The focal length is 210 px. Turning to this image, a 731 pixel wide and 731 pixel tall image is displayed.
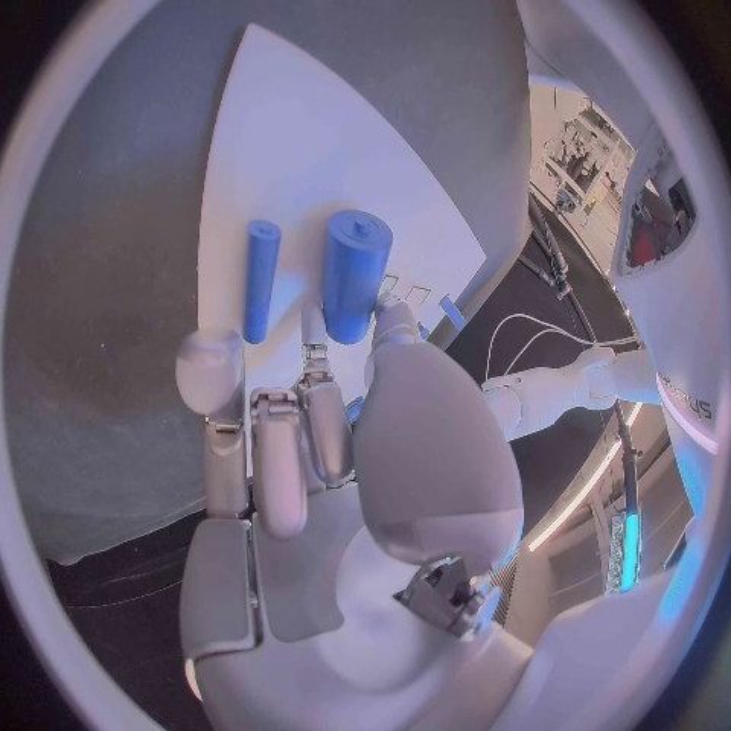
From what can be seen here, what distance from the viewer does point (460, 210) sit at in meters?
0.16

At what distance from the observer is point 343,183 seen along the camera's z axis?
8.4cm

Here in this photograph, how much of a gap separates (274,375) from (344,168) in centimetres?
12.7

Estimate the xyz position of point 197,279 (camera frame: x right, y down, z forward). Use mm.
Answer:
(-73, -31, 73)

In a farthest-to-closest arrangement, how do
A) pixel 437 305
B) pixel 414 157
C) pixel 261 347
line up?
1. pixel 437 305
2. pixel 261 347
3. pixel 414 157

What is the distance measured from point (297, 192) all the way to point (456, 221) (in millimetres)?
159

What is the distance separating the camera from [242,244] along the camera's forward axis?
2.95 inches

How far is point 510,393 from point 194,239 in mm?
482

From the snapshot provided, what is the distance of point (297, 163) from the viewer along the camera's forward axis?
0.07 m

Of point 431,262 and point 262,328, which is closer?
point 262,328

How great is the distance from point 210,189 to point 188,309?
49 millimetres

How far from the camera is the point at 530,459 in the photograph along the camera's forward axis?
740 millimetres

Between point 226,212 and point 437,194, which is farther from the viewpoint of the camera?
point 437,194

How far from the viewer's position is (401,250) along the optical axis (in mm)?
149

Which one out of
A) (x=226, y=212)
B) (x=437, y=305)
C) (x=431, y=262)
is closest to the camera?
(x=226, y=212)

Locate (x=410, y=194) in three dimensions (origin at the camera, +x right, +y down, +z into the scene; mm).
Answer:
(34, -88, 113)

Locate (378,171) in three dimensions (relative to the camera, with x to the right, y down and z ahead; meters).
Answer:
(0.011, -0.081, 0.089)

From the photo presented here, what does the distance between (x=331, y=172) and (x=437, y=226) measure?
11.5 centimetres

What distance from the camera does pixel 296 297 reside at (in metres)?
0.12

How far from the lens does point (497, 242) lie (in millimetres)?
290

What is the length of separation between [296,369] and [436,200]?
15.8 cm

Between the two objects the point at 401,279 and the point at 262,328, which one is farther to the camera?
the point at 401,279

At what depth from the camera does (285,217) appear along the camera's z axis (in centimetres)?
7.9
